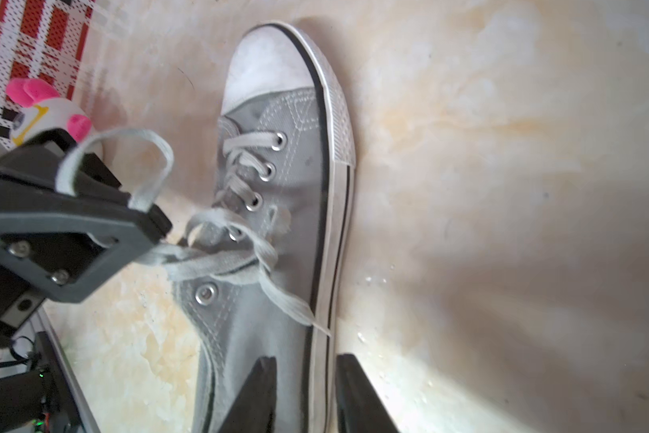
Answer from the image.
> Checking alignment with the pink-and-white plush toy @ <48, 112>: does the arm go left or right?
Left.
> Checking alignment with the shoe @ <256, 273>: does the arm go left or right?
Left.
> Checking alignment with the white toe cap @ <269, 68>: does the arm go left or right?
Left.
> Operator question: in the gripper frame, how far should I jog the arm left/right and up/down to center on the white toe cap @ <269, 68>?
2.0 cm left, then 9.3 cm up.
